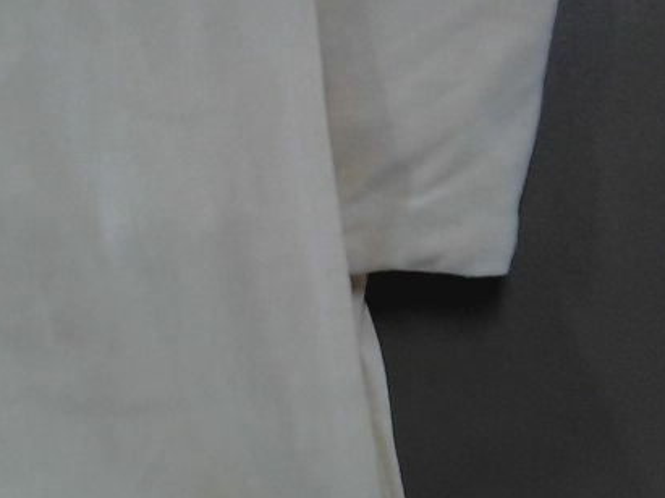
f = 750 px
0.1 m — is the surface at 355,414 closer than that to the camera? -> no
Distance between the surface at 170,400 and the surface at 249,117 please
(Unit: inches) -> about 2.7 in
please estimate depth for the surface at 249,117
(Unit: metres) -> about 0.170 m
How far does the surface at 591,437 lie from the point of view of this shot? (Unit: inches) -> about 6.7 in
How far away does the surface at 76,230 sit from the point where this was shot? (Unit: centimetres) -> about 17.7 cm
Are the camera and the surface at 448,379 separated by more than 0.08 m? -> yes
